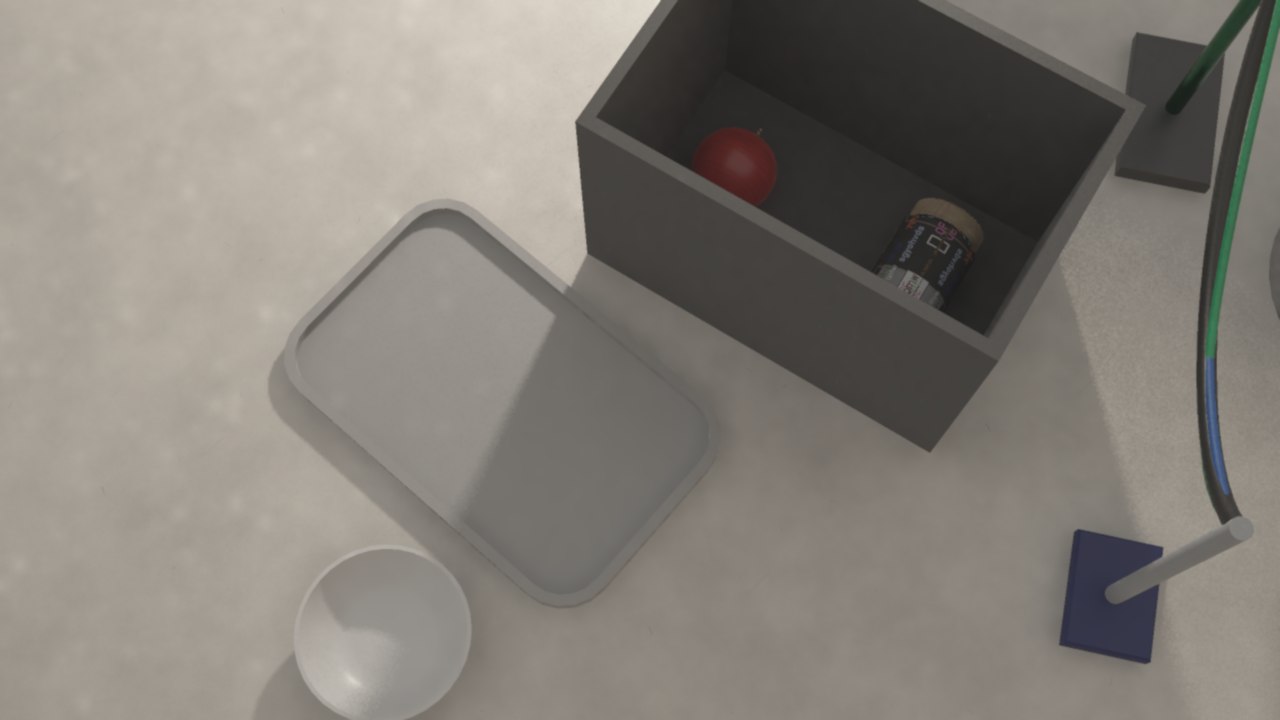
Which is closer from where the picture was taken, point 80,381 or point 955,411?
point 955,411

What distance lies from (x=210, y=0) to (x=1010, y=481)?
741 millimetres

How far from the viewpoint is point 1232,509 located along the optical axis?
2.756 feet

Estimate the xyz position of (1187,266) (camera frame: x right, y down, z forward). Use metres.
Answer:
(0.421, -0.072, 1.135)

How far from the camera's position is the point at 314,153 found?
116.5 centimetres

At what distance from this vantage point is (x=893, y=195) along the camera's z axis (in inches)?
45.30

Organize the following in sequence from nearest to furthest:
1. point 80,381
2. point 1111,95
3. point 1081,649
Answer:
point 1111,95 < point 1081,649 < point 80,381

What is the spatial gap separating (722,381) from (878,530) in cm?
15.9

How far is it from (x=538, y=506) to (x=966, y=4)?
53.9 centimetres

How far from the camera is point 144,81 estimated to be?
3.887ft

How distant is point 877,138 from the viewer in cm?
114.1

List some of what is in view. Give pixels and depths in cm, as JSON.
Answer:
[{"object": "bowl", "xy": [382, 633], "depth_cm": 104.5}]

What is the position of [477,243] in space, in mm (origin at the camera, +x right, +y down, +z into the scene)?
(-125, -90, 1138)

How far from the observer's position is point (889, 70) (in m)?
1.048

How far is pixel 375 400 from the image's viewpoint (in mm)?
1099

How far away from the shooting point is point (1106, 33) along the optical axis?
1.198 metres

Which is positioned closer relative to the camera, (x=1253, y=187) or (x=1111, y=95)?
(x=1111, y=95)

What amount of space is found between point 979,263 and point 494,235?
37.2cm
